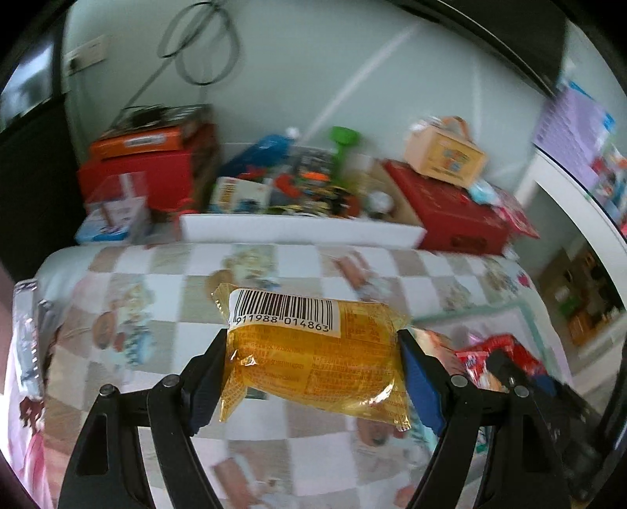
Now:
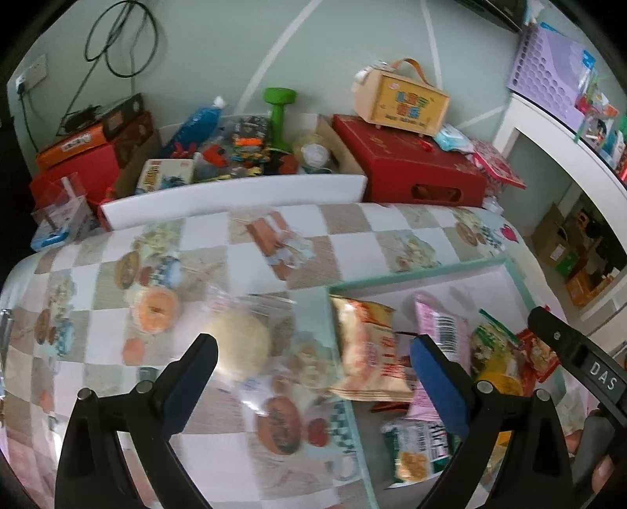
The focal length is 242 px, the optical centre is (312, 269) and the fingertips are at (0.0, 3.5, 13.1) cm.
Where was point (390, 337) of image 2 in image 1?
[455, 358]
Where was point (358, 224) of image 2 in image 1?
[418, 269]
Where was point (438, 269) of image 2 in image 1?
[474, 309]
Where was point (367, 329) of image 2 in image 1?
[442, 351]
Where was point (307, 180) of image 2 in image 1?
[382, 227]
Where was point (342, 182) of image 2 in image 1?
[406, 232]
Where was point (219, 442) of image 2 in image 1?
[326, 441]
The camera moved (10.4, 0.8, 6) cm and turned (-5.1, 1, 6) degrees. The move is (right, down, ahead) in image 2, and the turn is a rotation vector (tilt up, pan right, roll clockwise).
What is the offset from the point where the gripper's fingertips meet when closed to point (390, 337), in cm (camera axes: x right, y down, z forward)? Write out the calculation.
Match in image 1: (455, 358)
Lens distortion: too large to triangulate
Estimated depth ≈ 17.6 cm
Right of the camera ≈ 6.1 cm
Down from the camera ≈ 5.3 cm
From the fingertips = (right, down, depth) − fingertips = (6.1, 5.3, 17.6) − (0.0, 3.5, 13.1) = (6.1, 1.8, 4.5) cm
Would closing now pinch that exact spot? no
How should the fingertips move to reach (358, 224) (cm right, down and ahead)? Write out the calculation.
Match in image 1: (418, 269)
Lens distortion: too large to triangulate
Estimated depth ≈ 31.1 cm
Right of the camera = (x − centre x) × depth ÷ focal length = (358 − 312) × 31.1 ÷ 242 = 5.9 cm
Down from the camera = (y − centre y) × depth ÷ focal length = (224 − 269) × 31.1 ÷ 242 = -5.8 cm
From the fingertips = (right, down, depth) − fingertips = (5.9, -5.8, 31.1) − (0.0, 3.5, 13.1) = (5.9, -9.3, 18.0) cm
Would closing now pinch that exact spot? no
